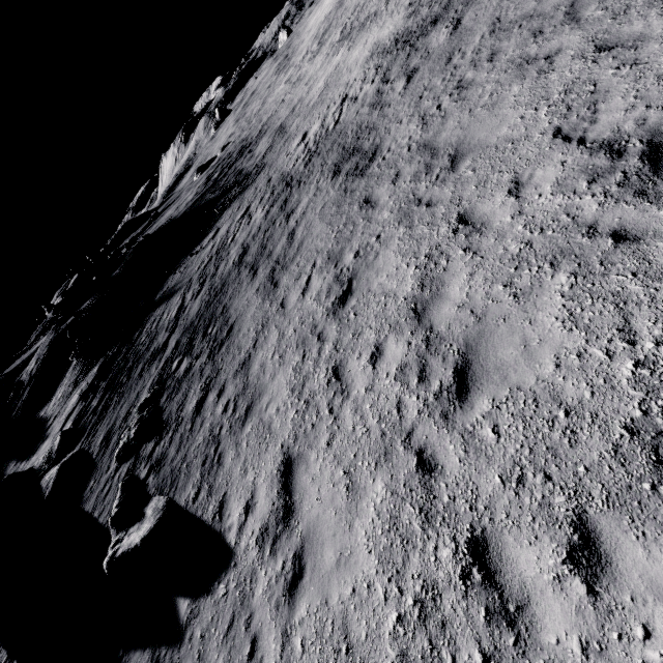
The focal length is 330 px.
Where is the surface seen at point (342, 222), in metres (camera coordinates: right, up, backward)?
(0.35, 3.47, -10.53)

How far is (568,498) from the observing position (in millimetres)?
3551

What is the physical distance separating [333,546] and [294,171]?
658 inches

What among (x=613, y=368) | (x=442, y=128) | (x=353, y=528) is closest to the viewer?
(x=613, y=368)

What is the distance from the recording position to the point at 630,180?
480cm

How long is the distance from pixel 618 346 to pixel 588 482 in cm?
162

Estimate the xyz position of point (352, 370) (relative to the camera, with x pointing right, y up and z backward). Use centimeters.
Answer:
(44, -81, -688)

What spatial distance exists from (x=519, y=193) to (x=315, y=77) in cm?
3001

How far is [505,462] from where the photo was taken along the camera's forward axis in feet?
13.5

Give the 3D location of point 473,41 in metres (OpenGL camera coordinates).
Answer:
(4.46, 9.08, -10.39)

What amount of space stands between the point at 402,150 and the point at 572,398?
890 centimetres

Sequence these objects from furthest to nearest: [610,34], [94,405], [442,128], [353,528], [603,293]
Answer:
[94,405] > [442,128] > [610,34] > [353,528] > [603,293]

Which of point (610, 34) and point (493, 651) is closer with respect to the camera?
point (493, 651)

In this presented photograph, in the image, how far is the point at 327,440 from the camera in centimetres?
639

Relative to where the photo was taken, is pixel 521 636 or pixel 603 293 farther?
pixel 603 293

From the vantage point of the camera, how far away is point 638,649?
2.78 metres

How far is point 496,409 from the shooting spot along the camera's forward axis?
451cm

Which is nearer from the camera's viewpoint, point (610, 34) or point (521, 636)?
point (521, 636)

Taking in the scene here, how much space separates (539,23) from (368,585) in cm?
1283

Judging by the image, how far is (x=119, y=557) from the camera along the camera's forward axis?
320 inches

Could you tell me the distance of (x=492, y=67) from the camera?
8.90 metres

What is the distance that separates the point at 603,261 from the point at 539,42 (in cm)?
705

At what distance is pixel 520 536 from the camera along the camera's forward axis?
3.67 m
